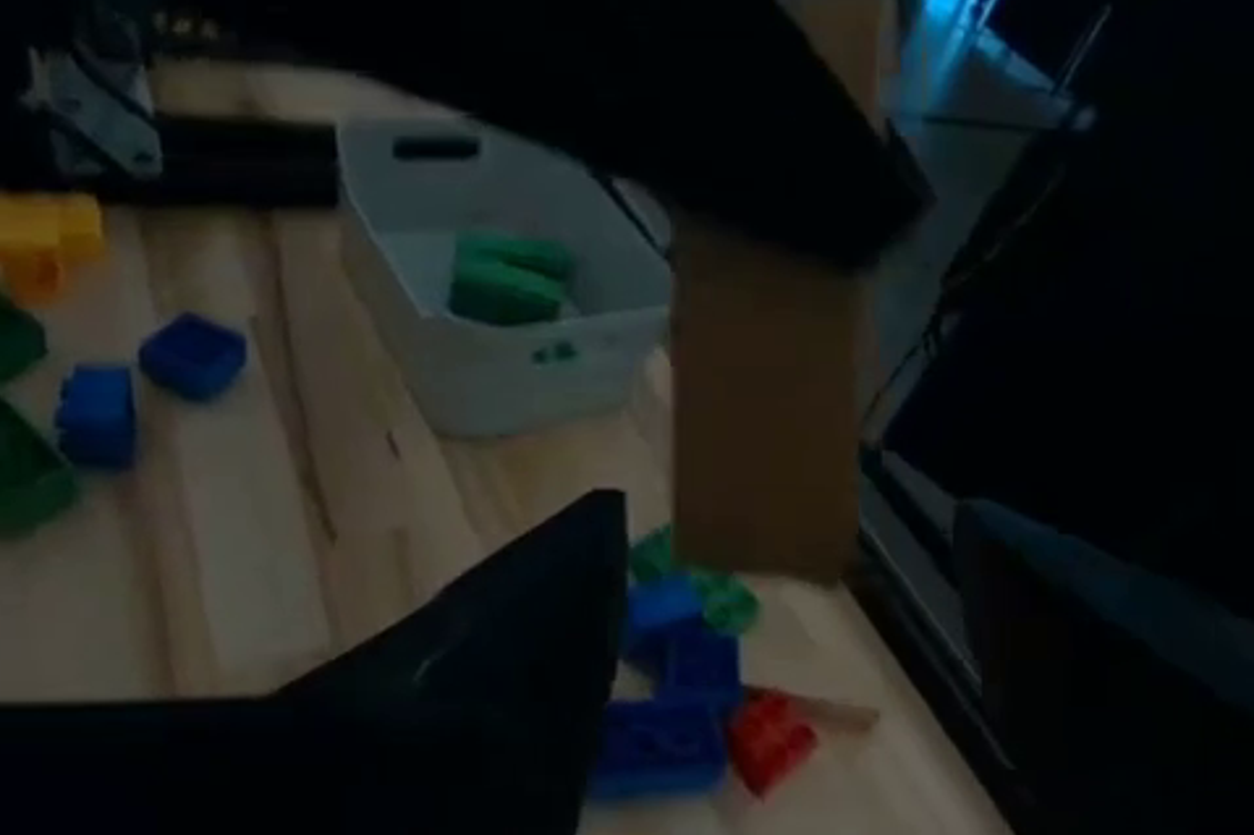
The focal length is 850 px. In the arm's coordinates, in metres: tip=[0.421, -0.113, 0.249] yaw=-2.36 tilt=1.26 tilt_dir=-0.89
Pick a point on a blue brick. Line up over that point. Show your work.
Blue brick: pixel (192, 359)
Where the gripper would land: (800, 525)
Error right in the picture ≈ -0.193 m
Error up in the picture ≈ 0.237 m
Picture right, in the arm's axes = (cos(yaw), sin(yaw)) = (cos(-2.36), sin(-2.36)) = (-0.710, -0.704)
Picture up, in the arm's axes = (-sin(yaw), cos(yaw)) = (0.704, -0.710)
Move = error right · picture right + error up · picture up = -0.193 · (-0.710, -0.704) + 0.237 · (0.704, -0.710) = (0.304, -0.032) m
Goal = tip + move = (0.421, -0.113) + (0.304, -0.032) = (0.725, -0.145) m
Distance to move = √(0.304² + (-0.032)²) = 0.306 m
Lined up already (within 0.02 m)? 0.306 ≥ 0.02, so no
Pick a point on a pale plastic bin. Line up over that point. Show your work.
Pale plastic bin: pixel (493, 391)
Where the gripper would land: (800, 525)
Error right in the picture ≈ -0.058 m
Error up in the picture ≈ 0.252 m
Picture right, in the arm's axes = (cos(yaw), sin(yaw)) = (cos(-2.36), sin(-2.36)) = (-0.710, -0.704)
Picture up, in the arm's axes = (-sin(yaw), cos(yaw)) = (0.704, -0.710)
Move = error right · picture right + error up · picture up = -0.058 · (-0.710, -0.704) + 0.252 · (0.704, -0.710) = (0.219, -0.138) m
Goal = tip + move = (0.421, -0.113) + (0.219, -0.138) = (0.640, -0.251) m
Distance to move = √(0.219² + (-0.138)²) = 0.259 m
Lined up already (within 0.02 m)? 0.259 ≥ 0.02, so no
